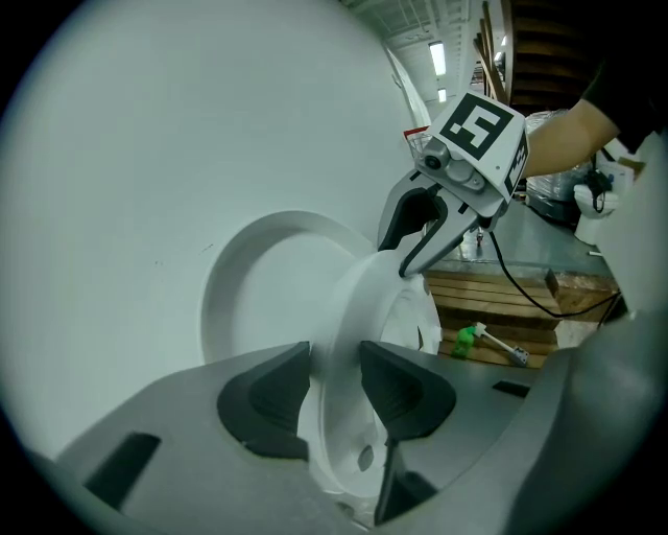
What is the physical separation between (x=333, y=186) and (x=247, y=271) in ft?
0.87

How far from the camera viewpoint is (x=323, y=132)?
30.7 centimetres

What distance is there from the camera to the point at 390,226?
18.1 centimetres

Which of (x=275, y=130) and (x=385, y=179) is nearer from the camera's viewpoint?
(x=275, y=130)

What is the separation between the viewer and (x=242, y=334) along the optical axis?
0.514 ft

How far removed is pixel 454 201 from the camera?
127mm

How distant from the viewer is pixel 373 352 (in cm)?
7.9

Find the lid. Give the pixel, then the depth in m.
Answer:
(344, 324), 0.100 m

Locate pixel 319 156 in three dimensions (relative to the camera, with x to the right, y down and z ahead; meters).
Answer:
(-0.034, -0.236, 0.304)

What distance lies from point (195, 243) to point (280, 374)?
0.18m

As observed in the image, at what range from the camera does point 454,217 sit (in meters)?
0.13

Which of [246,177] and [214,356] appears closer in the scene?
[214,356]

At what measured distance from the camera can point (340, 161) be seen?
1.171ft

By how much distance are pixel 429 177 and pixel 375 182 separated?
398mm

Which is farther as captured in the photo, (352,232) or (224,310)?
(352,232)

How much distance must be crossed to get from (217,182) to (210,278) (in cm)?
13.3

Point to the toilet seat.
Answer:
(360, 303)

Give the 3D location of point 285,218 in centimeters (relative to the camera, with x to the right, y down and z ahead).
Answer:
(-6.6, -6.1, 20.0)

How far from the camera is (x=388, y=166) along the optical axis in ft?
1.92
